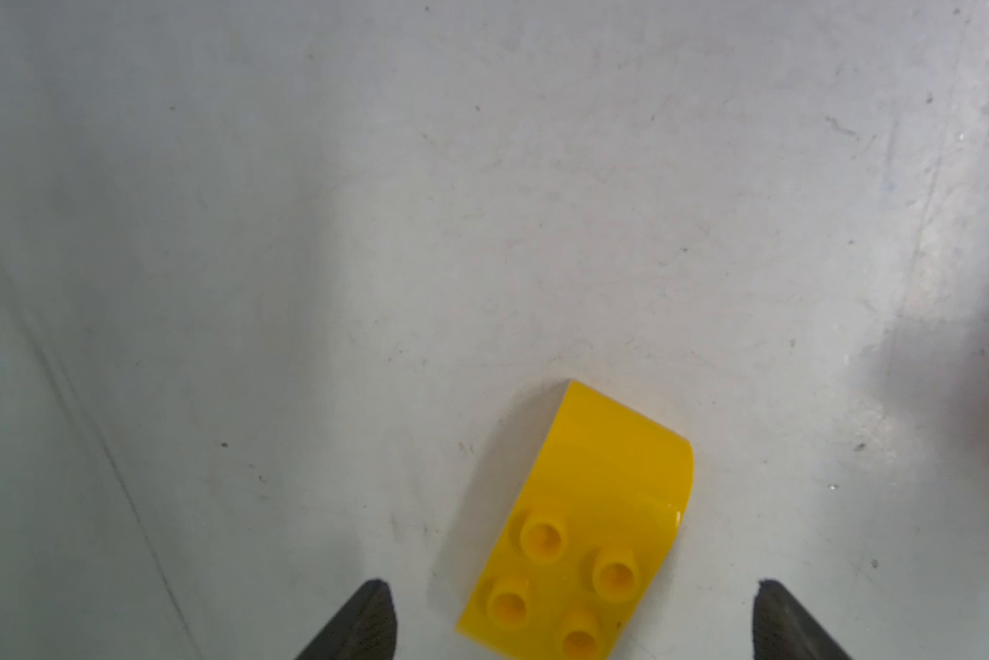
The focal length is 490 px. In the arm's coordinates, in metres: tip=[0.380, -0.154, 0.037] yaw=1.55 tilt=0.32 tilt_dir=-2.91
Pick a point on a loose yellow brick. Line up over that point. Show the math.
Loose yellow brick: pixel (580, 544)
Going straight down, the gripper lands at: (567, 598)
Gap right in the image ≈ 0.003 m
Gap up in the image ≈ 0.011 m
Image right, in the arm's axes = (cos(yaw), sin(yaw)) = (cos(1.55), sin(1.55)) = (0.021, 1.000)
Image up, in the arm's axes = (-sin(yaw), cos(yaw)) = (-1.000, 0.021)
Move = gap right × image right + gap up × image up = 0.003 × (0.021, 1.000) + 0.011 × (-1.000, 0.021) = (-0.011, 0.003) m
Goal = tip + move = (0.380, -0.154) + (-0.011, 0.003) = (0.369, -0.151) m
Distance to move = √((-0.011)² + 0.003²) = 0.011 m
Lined up to begin with (within 0.02 m)? 0.011 < 0.02, so yes
